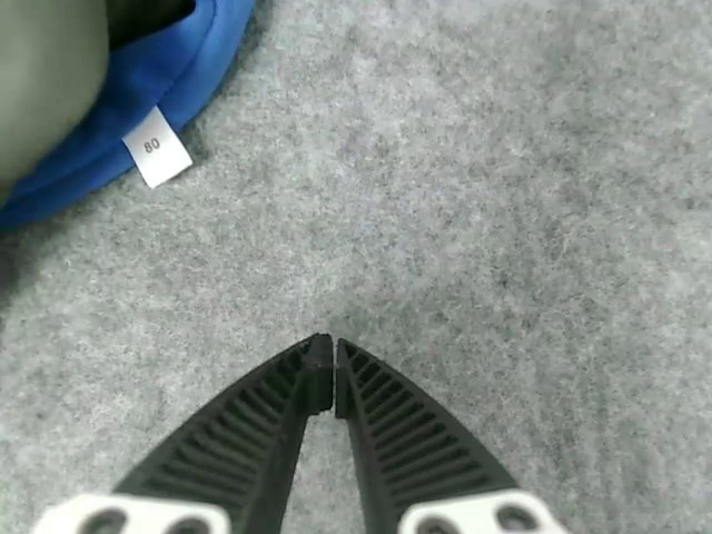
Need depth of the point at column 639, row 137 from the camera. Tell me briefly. The estimated depth of the point at column 639, row 137 from the camera is 5.6 in.
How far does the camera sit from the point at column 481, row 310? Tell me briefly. The range from the camera to the point at column 481, row 310 is 5.4 in.
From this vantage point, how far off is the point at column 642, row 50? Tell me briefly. Looking through the camera, the point at column 642, row 50 is about 5.7 in away.
